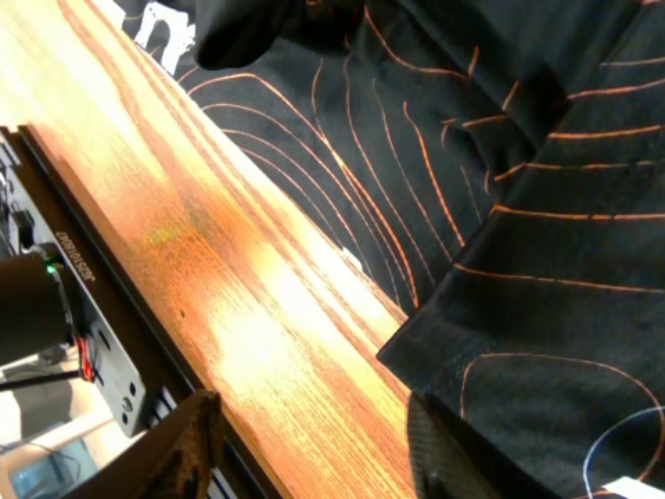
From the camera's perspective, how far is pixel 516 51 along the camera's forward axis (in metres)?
0.104

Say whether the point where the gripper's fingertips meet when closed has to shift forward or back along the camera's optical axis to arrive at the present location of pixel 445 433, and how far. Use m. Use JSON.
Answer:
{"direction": "back", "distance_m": 0.021}

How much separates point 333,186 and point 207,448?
0.299 ft

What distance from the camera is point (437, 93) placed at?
11.3 centimetres

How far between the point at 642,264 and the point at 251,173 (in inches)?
5.18

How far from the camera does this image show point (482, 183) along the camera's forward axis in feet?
0.381

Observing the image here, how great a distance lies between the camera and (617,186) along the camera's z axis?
3.75 inches

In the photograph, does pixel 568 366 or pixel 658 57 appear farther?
pixel 568 366

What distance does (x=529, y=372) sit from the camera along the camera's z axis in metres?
0.115

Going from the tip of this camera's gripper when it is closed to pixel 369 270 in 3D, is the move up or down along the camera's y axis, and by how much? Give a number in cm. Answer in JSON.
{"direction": "up", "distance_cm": 2.7}

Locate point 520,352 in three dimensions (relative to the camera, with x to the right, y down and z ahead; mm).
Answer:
(48, 26, 116)

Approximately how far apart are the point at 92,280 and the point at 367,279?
193mm

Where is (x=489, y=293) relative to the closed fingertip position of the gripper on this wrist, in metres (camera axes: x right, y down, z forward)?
(0.043, -0.024, 0.019)

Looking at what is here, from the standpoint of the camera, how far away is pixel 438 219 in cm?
12.9

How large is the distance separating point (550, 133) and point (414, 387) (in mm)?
79

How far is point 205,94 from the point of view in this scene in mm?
184

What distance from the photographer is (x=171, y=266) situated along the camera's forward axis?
24.0 centimetres

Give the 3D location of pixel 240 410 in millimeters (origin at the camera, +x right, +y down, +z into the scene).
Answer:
(-47, 82, 228)

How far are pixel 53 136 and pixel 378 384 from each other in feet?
0.936

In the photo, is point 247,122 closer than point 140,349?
Yes

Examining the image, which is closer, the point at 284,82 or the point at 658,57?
the point at 658,57

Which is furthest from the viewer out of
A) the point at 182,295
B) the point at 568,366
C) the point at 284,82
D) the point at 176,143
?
the point at 182,295

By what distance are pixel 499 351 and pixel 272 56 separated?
0.391 feet

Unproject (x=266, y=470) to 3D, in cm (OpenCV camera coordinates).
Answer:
(-3.3, 11.0, 22.3)

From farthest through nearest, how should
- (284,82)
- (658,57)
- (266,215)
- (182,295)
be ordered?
(182,295), (266,215), (284,82), (658,57)

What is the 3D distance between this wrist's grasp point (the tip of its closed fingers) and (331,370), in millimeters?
82

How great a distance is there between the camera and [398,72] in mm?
119
